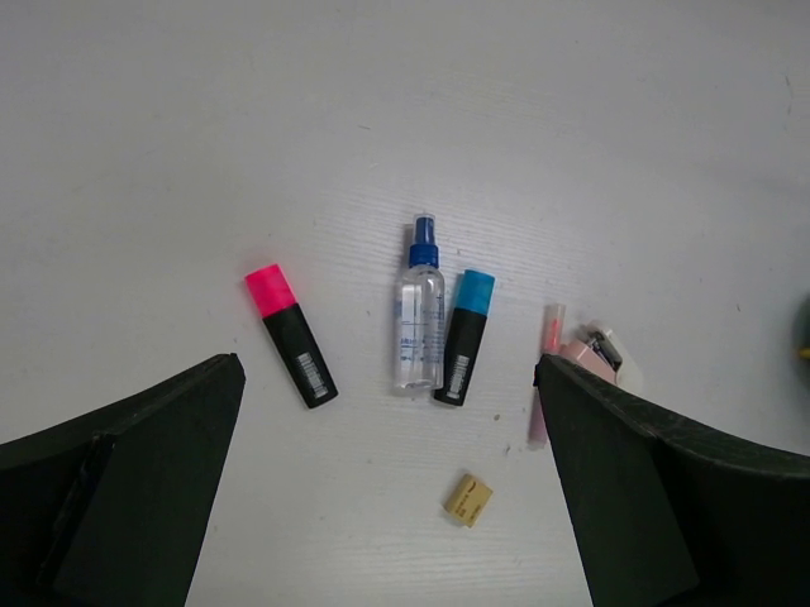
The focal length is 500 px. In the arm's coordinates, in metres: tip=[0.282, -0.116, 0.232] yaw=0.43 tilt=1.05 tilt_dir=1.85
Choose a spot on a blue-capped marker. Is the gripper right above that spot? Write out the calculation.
Blue-capped marker: at (468, 323)
Spot straight below the gripper: (325, 375)
Offset right in the image ≈ 0.108 m
Offset up in the image ≈ 0.041 m
Image right, in the arm's axes = (cos(yaw), sin(yaw)) = (cos(0.43), sin(0.43)) = (0.909, 0.417)
Image up, in the arm's axes = (-sin(yaw), cos(yaw)) = (-0.417, 0.909)
Move = offset right * image right + offset up * image up = 0.108 * (0.909, 0.417) + 0.041 * (-0.417, 0.909) = (0.081, 0.082) m
Target = tip + move = (0.282, -0.116) + (0.081, 0.082) = (0.363, -0.034) m
Distance to move = sqrt(0.081^2 + 0.082^2) = 0.115 m
Lined up (within 0.02 m)? 0.115 >= 0.02, so no
